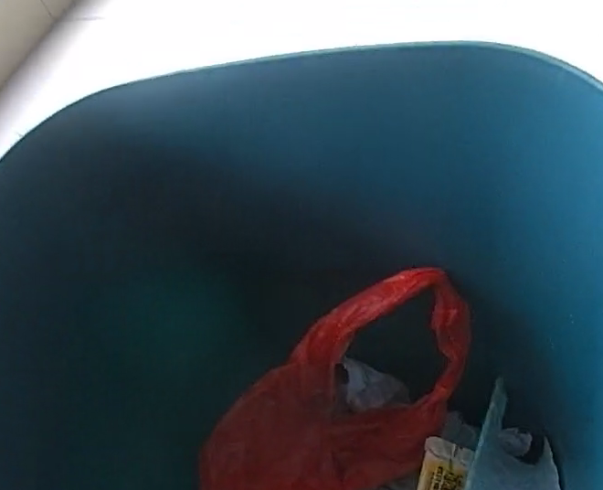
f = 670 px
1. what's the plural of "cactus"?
cacti or cactuses
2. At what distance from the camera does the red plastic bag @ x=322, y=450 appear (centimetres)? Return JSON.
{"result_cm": 33.8}
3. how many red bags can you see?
just one
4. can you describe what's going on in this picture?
it's a look down into a blue-green bin that's mostly empty and quite dark on the left. near the bottom there's a crumpled red plastic bag with its handle sticking up, next to some whitish and pale blue scraps and a small yellowish piece with dark print. a bright white surface shows beyond the rim.
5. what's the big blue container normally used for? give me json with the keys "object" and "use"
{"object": "blue bin", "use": "holding trash or other discarded items"}
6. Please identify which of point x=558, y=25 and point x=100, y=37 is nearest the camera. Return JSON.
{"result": "point x=558, y=25"}
